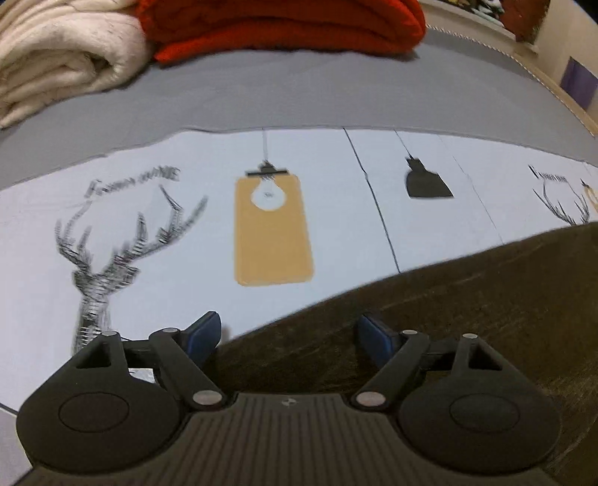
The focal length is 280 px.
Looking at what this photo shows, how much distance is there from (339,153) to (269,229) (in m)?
0.12

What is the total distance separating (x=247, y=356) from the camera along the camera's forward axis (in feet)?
0.49

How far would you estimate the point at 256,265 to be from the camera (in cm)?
20.8

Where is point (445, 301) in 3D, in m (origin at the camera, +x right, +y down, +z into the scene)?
(0.106, 0.035, 0.168)

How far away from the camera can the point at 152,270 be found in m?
0.20

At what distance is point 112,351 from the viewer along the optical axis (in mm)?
75

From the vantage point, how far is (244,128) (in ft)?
0.99

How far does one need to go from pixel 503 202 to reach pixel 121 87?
0.66 meters

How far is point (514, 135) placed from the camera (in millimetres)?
339

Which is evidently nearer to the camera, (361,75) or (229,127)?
(229,127)

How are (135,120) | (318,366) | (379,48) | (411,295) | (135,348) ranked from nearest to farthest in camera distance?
1. (135,348)
2. (318,366)
3. (411,295)
4. (135,120)
5. (379,48)

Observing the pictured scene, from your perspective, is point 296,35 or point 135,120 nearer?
point 135,120

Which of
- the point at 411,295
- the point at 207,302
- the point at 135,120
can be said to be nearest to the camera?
the point at 411,295

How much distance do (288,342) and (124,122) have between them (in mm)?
383

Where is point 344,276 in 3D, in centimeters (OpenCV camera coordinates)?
(4.0, 2.0, 20.5)

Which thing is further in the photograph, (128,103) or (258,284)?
(128,103)

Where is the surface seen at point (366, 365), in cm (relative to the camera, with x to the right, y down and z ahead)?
(4.3, 6.7, 14.7)

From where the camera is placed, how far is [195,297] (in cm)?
19.4

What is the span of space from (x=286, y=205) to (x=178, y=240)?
0.10m

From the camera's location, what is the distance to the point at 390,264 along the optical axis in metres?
0.21

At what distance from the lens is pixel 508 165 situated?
0.953 feet

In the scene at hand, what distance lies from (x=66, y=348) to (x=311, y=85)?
1.447 ft

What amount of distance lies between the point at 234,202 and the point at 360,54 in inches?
18.20
